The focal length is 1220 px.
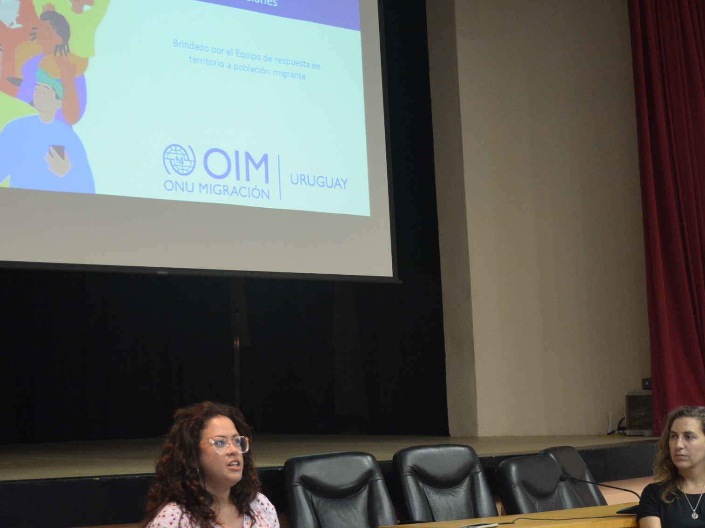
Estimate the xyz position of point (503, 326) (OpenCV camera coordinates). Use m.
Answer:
(1.00, 0.41, 8.10)

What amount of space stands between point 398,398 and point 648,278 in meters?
1.88

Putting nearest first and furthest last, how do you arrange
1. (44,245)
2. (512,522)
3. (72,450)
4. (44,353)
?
(512,522), (44,245), (72,450), (44,353)

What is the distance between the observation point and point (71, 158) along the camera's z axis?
203 inches

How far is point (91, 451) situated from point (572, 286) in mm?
3492

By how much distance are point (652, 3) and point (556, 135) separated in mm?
1068

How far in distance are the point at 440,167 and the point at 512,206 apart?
55cm

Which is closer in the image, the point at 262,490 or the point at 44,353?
the point at 262,490

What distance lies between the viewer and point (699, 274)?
7799 mm

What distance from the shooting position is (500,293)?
8116 mm

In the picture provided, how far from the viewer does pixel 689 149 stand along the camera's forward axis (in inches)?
309

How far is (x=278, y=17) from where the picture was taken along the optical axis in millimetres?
5945

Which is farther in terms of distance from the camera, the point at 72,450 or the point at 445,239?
the point at 445,239

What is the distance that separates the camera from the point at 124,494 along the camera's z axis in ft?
14.0

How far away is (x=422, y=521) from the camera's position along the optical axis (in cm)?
480

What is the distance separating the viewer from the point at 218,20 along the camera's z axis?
18.7ft

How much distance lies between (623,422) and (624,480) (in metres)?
2.03

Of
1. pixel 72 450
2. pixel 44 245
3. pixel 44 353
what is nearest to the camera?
pixel 44 245

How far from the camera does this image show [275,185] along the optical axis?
19.0 ft

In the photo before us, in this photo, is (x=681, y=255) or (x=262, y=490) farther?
(x=681, y=255)

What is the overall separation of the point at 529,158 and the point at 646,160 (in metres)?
0.82

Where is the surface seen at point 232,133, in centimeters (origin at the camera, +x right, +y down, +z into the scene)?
(-55, -60, 564)

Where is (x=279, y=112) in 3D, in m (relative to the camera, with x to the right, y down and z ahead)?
(-0.35, -0.72, 5.84)
